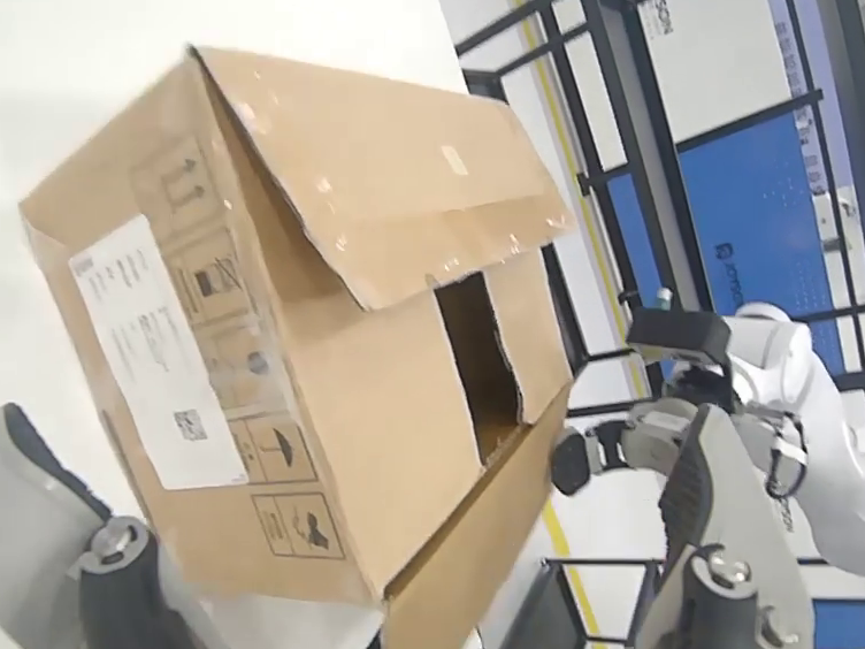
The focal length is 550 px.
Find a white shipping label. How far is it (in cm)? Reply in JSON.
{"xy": [123, 280], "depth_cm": 25.0}
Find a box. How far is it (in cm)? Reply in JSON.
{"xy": [292, 267], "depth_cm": 21.8}
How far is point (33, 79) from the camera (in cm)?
30.1
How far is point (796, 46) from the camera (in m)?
2.342
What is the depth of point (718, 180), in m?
2.731
